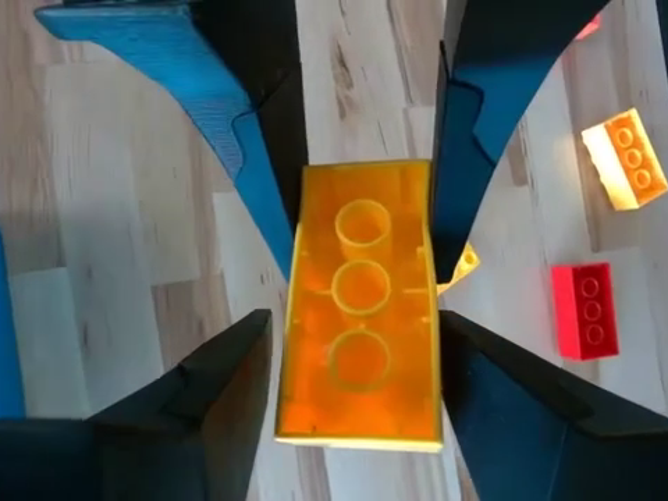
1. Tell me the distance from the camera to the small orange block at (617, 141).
0.314m
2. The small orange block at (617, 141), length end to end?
0.064m
